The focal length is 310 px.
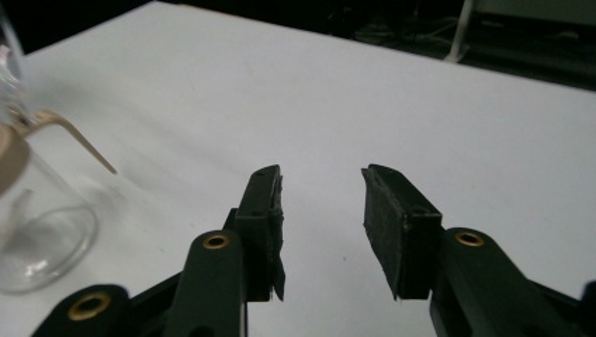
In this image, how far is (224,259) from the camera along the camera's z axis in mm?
64

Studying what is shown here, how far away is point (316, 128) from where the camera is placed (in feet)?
0.968

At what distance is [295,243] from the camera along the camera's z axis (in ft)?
0.706

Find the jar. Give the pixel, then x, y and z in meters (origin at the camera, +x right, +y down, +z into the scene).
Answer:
(34, 238), at (-0.178, 0.047, 0.205)

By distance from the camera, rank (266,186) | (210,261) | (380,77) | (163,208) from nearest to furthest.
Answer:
1. (210,261)
2. (266,186)
3. (163,208)
4. (380,77)

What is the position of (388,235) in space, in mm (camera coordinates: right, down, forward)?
(23, 17, 78)

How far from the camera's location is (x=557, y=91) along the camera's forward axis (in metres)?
0.305

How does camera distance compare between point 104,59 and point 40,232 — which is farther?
point 104,59

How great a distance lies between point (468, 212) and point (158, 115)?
0.310 meters

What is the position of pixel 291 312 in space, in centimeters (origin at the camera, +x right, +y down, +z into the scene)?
(-0.4, 8.7, 18.4)

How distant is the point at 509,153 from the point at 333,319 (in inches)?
7.91

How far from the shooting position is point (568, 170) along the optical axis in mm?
238

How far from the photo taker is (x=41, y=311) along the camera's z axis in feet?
0.653

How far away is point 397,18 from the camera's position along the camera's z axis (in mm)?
1716

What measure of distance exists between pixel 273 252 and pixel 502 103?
31.7 centimetres

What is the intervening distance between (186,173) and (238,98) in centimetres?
11.1

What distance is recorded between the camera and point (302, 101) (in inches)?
12.81

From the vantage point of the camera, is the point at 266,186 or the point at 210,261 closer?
the point at 210,261
